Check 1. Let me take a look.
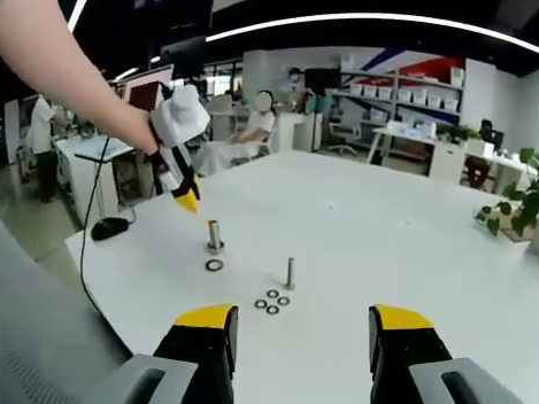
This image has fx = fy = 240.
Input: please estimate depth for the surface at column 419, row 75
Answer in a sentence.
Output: It's roughly 148.6 inches from the lens.
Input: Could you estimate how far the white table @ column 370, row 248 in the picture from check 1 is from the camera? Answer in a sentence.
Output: Its depth is about 18.5 inches.
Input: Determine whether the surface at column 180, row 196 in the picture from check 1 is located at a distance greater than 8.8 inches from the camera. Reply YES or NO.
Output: YES
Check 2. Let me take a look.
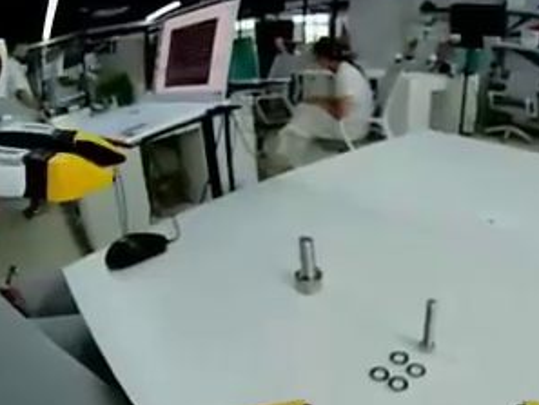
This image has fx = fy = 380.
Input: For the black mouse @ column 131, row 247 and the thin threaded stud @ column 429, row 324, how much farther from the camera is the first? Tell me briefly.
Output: Just about 10.4 inches.
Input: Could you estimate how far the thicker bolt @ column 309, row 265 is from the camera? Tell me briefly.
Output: Somewhere near 17.6 inches.
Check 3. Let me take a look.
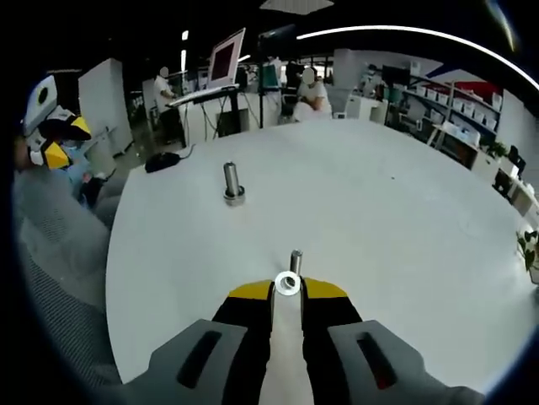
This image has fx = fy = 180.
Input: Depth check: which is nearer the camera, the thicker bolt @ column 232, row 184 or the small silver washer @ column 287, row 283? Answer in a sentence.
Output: The small silver washer is closer.
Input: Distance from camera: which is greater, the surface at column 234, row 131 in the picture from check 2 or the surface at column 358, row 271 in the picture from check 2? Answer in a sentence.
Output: I think the surface at column 234, row 131 in the picture from check 2.
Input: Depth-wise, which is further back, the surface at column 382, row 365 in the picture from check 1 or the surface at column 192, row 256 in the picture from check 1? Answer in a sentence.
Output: I think the surface at column 192, row 256 in the picture from check 1.
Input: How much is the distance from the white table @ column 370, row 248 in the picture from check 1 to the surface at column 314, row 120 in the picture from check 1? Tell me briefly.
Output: Around 142.8 inches, point to point.
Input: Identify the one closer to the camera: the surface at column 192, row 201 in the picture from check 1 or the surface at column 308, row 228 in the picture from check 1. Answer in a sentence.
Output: The surface at column 192, row 201 in the picture from check 1 is closer.
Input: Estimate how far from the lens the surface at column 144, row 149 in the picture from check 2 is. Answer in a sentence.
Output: I'd estimate 84.6 inches.
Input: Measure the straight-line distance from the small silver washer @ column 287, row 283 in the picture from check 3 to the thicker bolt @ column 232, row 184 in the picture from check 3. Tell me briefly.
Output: ~7.4 inches
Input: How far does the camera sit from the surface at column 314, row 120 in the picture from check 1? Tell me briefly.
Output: Close to 148.1 inches.
